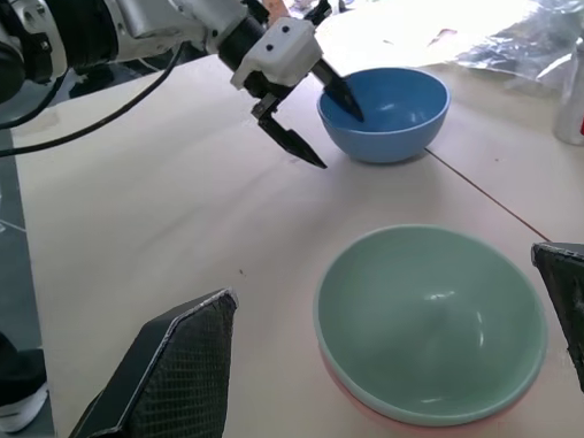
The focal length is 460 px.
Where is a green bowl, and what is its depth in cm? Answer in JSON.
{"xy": [431, 325], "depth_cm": 29.4}
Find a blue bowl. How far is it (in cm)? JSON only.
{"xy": [405, 101], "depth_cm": 50.4}
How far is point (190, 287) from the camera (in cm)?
37.0
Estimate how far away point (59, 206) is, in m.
0.46
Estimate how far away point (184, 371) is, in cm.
7.4
